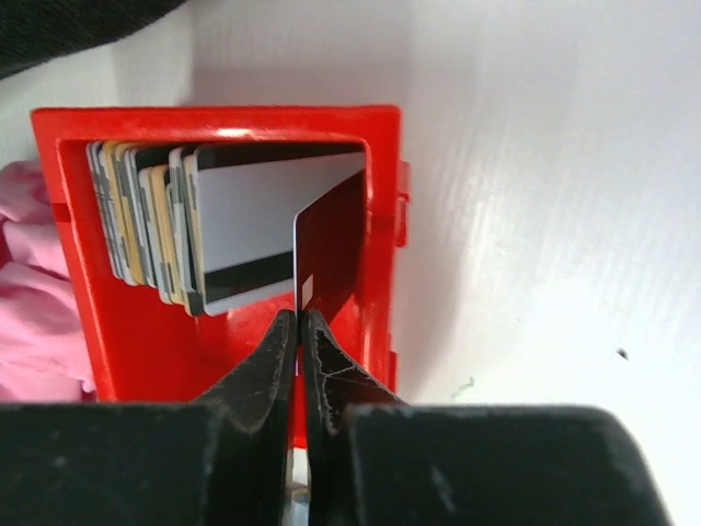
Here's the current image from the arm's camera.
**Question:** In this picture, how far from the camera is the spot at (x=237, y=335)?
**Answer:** Approx. 26.0 cm.

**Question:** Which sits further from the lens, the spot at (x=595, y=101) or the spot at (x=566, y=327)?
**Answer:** The spot at (x=566, y=327).

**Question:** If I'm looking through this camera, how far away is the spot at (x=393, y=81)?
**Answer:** Approx. 20.4 cm.

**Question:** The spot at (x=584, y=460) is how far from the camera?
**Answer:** Approx. 3.3 cm.

